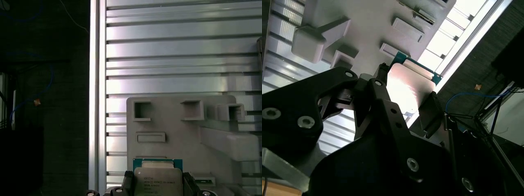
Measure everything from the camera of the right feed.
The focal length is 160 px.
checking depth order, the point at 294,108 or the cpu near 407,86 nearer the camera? The point at 294,108
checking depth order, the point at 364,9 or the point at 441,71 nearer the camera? The point at 364,9
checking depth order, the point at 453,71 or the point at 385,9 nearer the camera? The point at 385,9
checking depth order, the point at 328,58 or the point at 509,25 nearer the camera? The point at 328,58
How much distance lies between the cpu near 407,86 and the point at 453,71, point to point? Approximately 8in
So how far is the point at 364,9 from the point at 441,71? Approximately 7in
